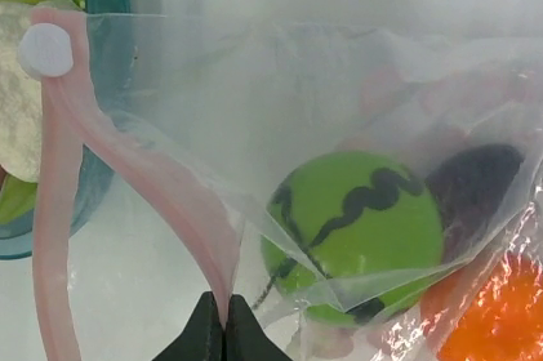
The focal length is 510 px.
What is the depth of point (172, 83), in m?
0.355
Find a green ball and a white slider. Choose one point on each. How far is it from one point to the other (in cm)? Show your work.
Green ball: at (355, 208), depth: about 26.2 cm
White slider: at (45, 50), depth: about 15.1 cm
Offset in the image plane: about 12.7 cm
Depth offset = 26.2 - 15.1 = 11.1 cm
Distance = sqrt(offset in the image plane^2 + depth offset^2) = sqrt(12.7^2 + 11.1^2) = 16.9 cm
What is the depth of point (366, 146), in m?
0.328
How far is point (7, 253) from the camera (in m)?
0.317
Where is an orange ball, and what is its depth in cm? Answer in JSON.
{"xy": [512, 337], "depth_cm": 27.5}
